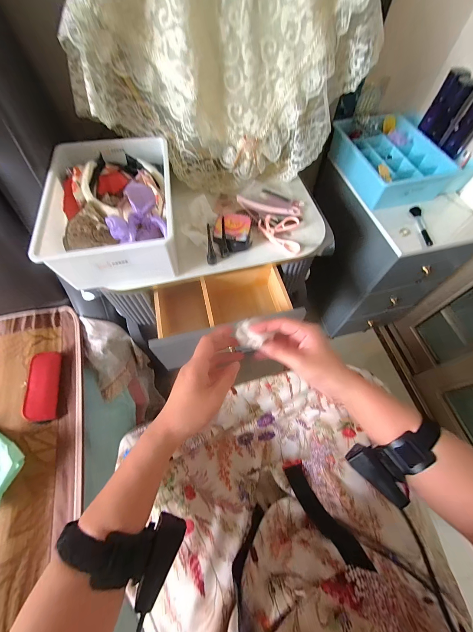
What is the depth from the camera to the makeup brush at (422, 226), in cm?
60.0
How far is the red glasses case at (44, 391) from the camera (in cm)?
51.8
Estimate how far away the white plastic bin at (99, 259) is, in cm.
46.8
